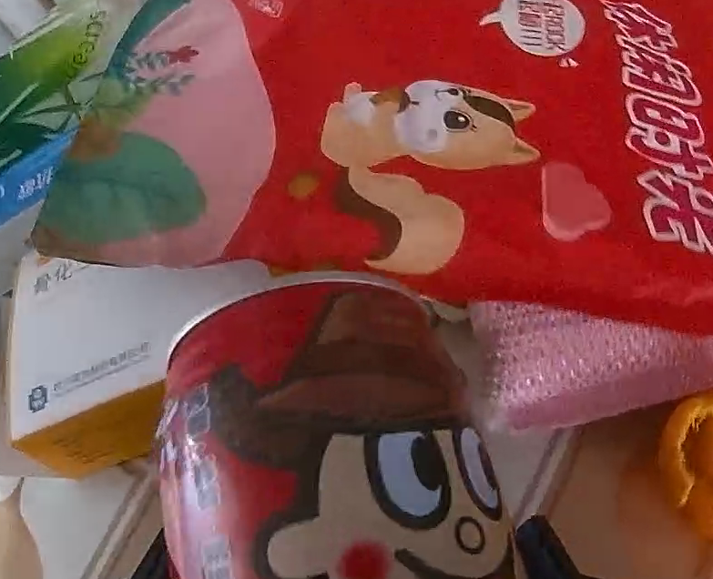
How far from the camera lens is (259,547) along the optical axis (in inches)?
2.99

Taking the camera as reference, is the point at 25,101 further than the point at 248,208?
Yes

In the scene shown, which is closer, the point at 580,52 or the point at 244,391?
the point at 244,391

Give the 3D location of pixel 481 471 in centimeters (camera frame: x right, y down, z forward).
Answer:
(2.2, 3.1, 9.2)

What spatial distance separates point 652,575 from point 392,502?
3.70 inches

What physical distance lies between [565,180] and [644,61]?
0.198 ft

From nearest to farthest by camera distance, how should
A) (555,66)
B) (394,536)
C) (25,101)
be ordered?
(394,536)
(555,66)
(25,101)

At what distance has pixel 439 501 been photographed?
82mm

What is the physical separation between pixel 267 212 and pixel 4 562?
0.16 meters

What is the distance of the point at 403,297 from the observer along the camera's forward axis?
11.1 centimetres

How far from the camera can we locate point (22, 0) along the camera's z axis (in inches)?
46.94

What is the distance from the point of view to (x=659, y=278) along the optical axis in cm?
12.4

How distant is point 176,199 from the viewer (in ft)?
0.48

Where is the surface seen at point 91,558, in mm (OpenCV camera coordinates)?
(-89, 85, 155)

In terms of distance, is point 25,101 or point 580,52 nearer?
point 580,52

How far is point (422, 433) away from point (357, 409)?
0.01m

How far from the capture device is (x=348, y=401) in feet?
0.30

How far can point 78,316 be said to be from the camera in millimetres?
164

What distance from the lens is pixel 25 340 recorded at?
0.16 metres

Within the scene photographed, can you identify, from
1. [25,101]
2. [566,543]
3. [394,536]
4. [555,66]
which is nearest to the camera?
[394,536]

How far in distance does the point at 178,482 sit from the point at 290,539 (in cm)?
2.5

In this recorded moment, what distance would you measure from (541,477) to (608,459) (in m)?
0.02

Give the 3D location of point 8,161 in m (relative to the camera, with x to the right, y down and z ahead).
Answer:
(-0.147, -0.062, 0.205)
